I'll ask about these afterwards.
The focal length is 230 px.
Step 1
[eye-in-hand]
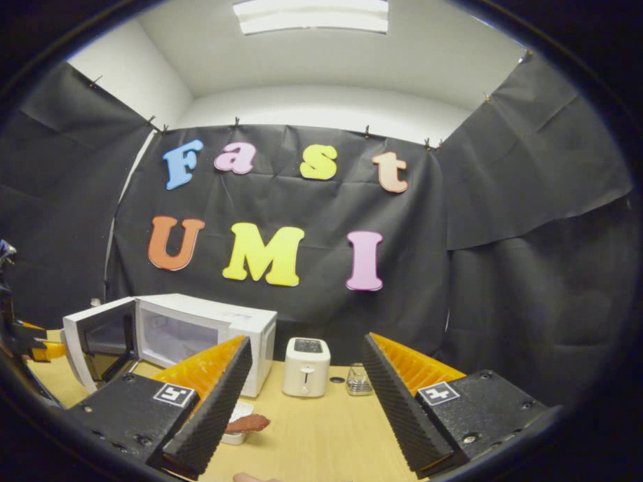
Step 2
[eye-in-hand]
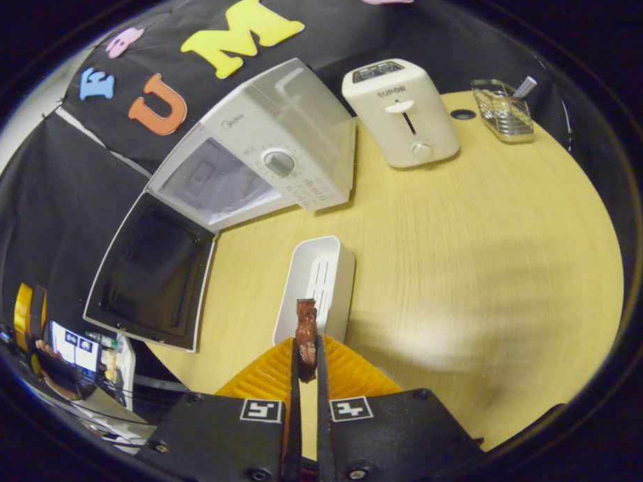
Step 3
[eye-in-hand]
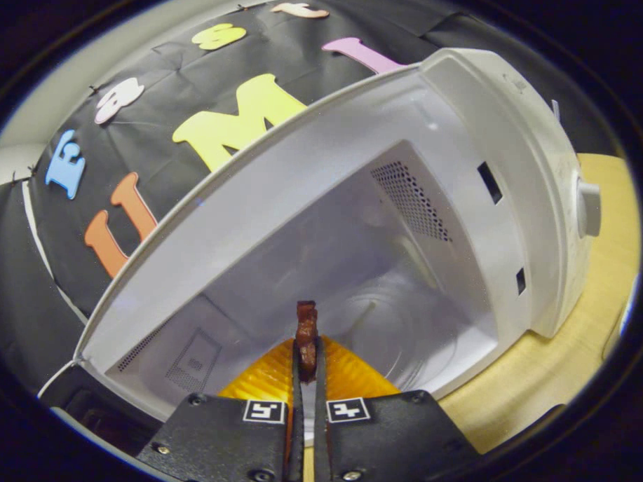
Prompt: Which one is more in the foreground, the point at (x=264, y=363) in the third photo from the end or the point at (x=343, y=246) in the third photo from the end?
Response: the point at (x=264, y=363) in the third photo from the end

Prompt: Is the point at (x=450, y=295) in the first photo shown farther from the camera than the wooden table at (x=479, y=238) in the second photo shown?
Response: yep

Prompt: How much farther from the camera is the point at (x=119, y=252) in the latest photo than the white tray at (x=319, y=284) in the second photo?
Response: 170 millimeters

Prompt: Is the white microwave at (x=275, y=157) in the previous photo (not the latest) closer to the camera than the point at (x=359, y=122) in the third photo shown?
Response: nope

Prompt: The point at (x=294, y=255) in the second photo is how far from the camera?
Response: 297 millimeters

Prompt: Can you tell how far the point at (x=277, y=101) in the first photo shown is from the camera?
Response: 1598 millimeters

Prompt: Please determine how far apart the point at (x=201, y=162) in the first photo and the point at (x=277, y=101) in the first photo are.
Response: 1043 millimeters

